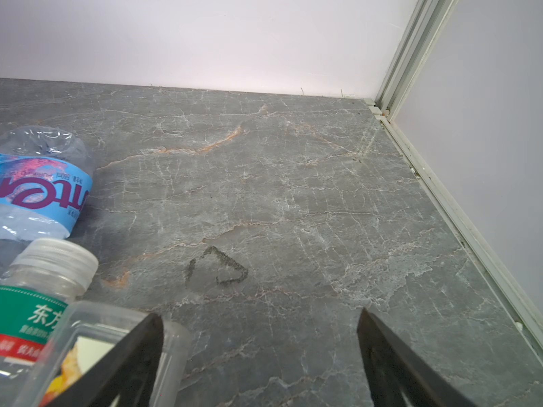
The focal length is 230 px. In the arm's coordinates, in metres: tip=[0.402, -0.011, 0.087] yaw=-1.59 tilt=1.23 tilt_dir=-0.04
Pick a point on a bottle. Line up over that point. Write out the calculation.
Bottle: pixel (38, 278)
Where the gripper would land: (253, 364)
Error right in the picture ~ -0.129 m
Error up in the picture ~ 0.031 m
Picture right, in the arm's axes = (cos(yaw), sin(yaw)) = (cos(-1.59), sin(-1.59)) = (-0.019, -1.000)
Picture up, in the arm's axes = (-sin(yaw), cos(yaw)) = (1.000, -0.019)
Move = error right * picture right + error up * picture up = -0.129 * (-0.019, -1.000) + 0.031 * (1.000, -0.019) = (0.033, 0.128) m
Goal = tip + move = (0.402, -0.011) + (0.033, 0.128) = (0.435, 0.117) m
Length of the move = sqrt(0.033**2 + 0.128**2) = 0.132 m
Lined up before moving (within 0.02 m)? 0.132 >= 0.02, so no
